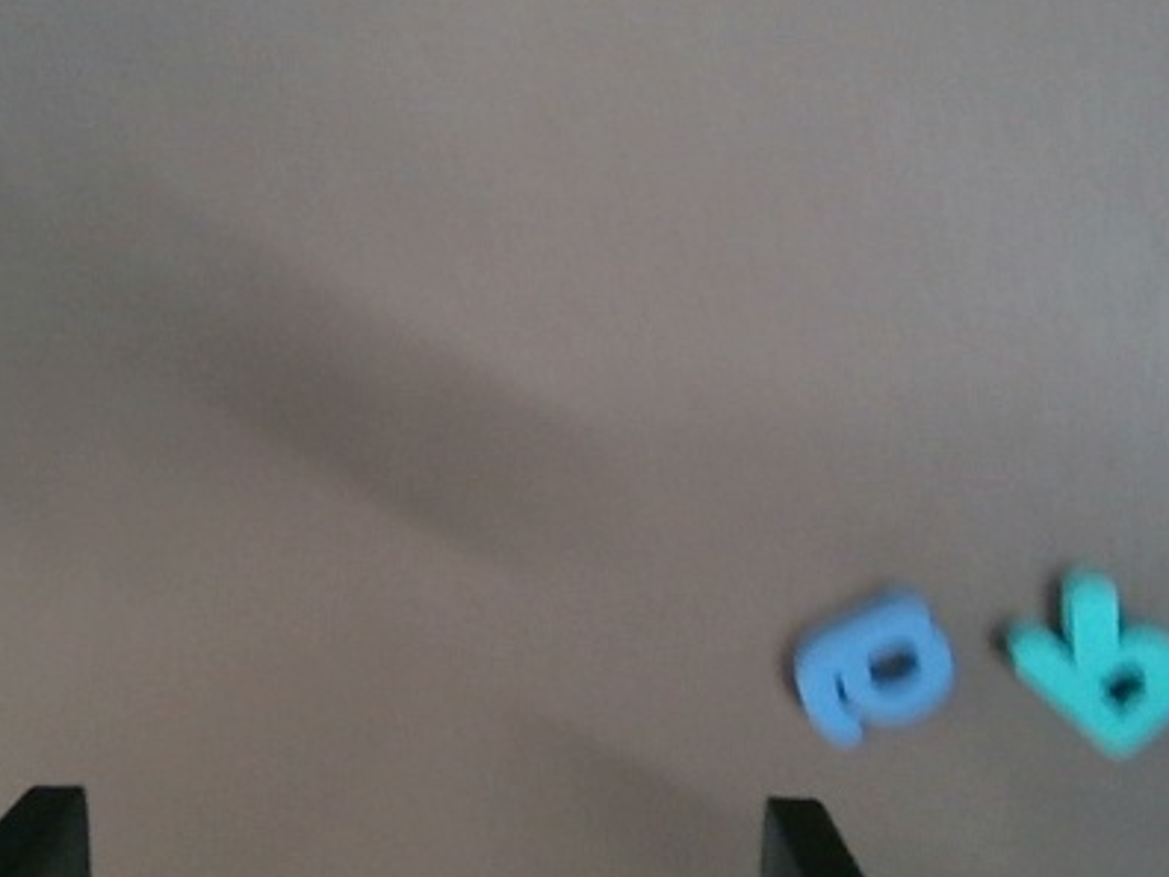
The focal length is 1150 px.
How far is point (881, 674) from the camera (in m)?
0.25
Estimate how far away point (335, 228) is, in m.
0.24
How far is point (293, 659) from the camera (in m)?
0.27
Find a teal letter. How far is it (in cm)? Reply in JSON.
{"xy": [1102, 668], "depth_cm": 24.2}
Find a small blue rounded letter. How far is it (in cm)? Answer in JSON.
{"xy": [872, 668], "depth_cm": 25.1}
